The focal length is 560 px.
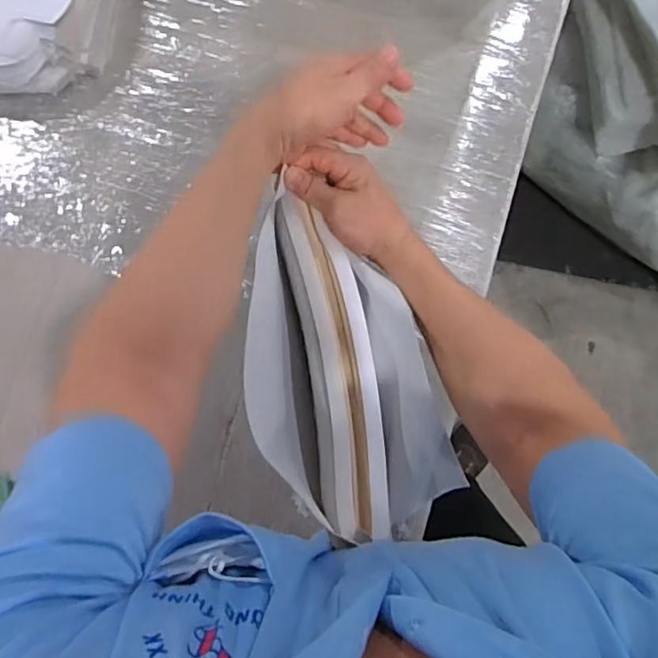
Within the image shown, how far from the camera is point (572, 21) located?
119.4cm

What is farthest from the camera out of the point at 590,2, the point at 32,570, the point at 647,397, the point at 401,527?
the point at 647,397

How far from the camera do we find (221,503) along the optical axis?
2.331 ft

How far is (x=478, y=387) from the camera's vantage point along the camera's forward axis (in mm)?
473

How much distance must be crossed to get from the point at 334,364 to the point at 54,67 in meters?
0.596

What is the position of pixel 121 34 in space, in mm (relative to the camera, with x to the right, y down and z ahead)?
(-301, -427, 814)

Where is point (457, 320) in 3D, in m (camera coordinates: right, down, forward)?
(0.112, -0.007, 0.489)

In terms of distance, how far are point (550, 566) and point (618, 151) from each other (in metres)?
1.165

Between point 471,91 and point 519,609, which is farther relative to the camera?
point 471,91

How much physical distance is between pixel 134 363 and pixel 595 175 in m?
1.215

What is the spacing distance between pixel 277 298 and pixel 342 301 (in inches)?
2.50

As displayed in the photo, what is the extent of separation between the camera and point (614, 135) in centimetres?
115.9

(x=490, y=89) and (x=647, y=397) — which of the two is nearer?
(x=490, y=89)

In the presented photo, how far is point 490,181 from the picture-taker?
0.762 m

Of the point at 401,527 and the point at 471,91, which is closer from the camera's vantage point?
the point at 401,527

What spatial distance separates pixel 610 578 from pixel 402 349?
280 mm

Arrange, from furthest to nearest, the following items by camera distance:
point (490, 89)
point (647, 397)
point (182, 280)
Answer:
point (647, 397)
point (490, 89)
point (182, 280)

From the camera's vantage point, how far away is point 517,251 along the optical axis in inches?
59.24

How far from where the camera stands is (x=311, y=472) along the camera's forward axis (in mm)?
548

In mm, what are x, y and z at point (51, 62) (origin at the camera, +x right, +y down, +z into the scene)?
(-376, -360, 759)

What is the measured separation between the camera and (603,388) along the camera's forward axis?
1430 millimetres

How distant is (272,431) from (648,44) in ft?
3.444

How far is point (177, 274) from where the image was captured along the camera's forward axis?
1.343 feet
